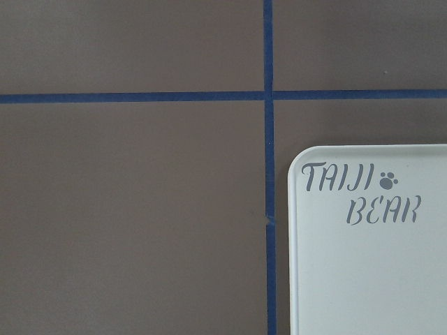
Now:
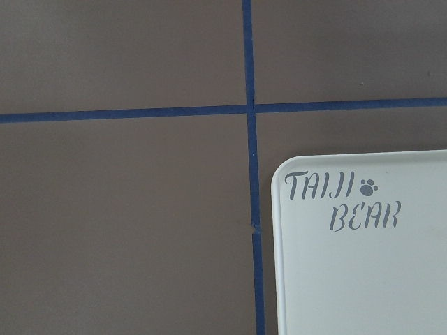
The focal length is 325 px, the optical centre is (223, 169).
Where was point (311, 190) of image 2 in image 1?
[328, 181]
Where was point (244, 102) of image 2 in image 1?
[262, 89]
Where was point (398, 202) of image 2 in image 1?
[418, 197]
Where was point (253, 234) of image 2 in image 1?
[267, 226]
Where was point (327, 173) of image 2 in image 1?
[346, 164]
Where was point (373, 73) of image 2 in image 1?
[397, 62]
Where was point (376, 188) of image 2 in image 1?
[396, 181]
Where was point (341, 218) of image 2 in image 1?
[359, 212]
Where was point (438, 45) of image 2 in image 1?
out of view
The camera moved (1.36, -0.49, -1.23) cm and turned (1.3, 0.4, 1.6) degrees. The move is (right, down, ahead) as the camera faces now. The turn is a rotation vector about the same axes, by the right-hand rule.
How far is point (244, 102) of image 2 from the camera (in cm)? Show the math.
Same point in image 1: (262, 89)
Lens distortion: small
Corrected for the turn = (262, 89) rotated by (-1.3, -0.4, -1.6) degrees = (257, 96)
Disparity in x = 257 - 244 = 13 px
Pixels from centre = 257 - 223 = 34 px
Depth = (focal length × move right - pixels from centre × move ahead) / disparity = (325 × 1.36 - 34 × (-1.23)) / 13 = (442 - (-41.82)) / 13 = 483.82 / 13 = 37.2 cm
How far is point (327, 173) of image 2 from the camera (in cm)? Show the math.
Same point in image 1: (346, 164)
Lens distortion: small
Corrected for the turn = (346, 164) rotated by (-1.3, -0.4, -1.6) degrees = (343, 168)
Disparity in x = 343 - 327 = 16 px
Pixels from centre = 343 - 223 = 120 px
Depth = (focal length × move right - pixels from centre × move ahead) / disparity = (325 × 1.36 - 120 × (-1.23)) / 16 = (442 - (-147.6)) / 16 = 589.6 / 16 = 36.9 cm
